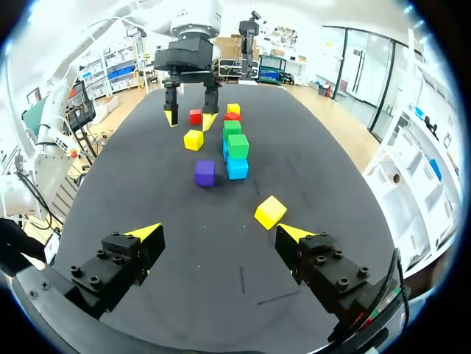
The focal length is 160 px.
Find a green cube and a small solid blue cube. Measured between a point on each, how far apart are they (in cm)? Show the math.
Green cube: pixel (238, 143), depth ~ 24.2 cm
Small solid blue cube: pixel (238, 166), depth ~ 25.0 cm
Difference across the image ~ 3.6 cm
Depth difference = 25.0 - 24.2 = 0.8 cm
Straight-line distance = sqrt(difference across the image**2 + depth difference**2) = sqrt(3.6**2 + 0.8**2) = 3.7 cm
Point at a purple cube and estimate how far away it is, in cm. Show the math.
Position in the image: (204, 169)
Opposite edges: (204, 160), (204, 186)
Size in the image = 186 - 160 = 26 px
Physical size ~ 4.2 cm
Distance = focal length * physical size / size in the image = 160 * 4.2 / 26 = 25.8 cm
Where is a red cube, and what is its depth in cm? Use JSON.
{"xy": [195, 113], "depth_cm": 37.7}
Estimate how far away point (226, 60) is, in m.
2.891
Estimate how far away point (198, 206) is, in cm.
23.0
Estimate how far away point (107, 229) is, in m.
0.186
